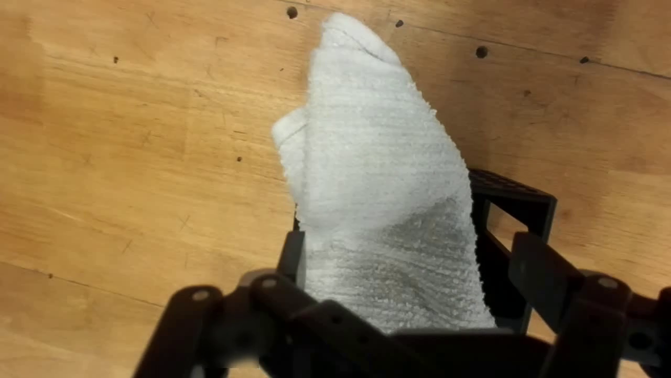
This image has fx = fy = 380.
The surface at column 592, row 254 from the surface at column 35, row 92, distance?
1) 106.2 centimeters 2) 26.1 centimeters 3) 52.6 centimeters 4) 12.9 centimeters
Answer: 3
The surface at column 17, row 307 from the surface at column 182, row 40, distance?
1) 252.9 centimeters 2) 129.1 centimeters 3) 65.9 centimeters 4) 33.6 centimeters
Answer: 4
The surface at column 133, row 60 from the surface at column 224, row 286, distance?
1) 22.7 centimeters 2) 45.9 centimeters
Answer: 1
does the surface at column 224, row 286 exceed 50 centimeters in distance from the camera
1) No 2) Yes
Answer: 1
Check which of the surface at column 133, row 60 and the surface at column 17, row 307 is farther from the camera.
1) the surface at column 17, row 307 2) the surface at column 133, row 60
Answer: 1
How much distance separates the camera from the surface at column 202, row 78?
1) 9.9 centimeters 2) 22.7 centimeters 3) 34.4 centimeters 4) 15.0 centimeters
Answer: 3
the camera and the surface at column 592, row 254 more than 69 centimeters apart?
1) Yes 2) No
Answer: 2
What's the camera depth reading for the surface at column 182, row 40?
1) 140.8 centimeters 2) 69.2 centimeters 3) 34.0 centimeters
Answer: 3
